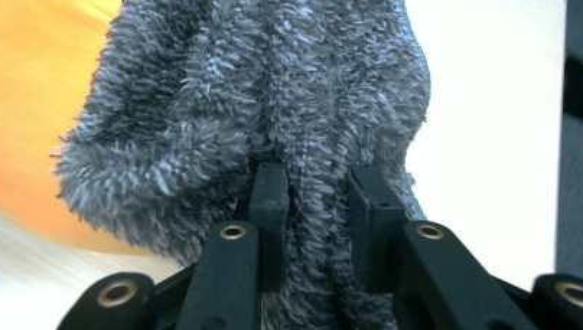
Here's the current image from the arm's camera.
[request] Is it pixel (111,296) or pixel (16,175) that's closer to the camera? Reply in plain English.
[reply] The nearer one is pixel (111,296).
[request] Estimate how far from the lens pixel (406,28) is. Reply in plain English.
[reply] 11.6cm, roughly.
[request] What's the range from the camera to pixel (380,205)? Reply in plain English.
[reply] It's roughly 7.6cm from the lens.
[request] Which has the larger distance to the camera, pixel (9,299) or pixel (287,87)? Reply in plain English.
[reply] It would be pixel (9,299).
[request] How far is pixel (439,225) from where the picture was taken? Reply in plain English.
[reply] Pixel (439,225) sits about 7.2cm away.
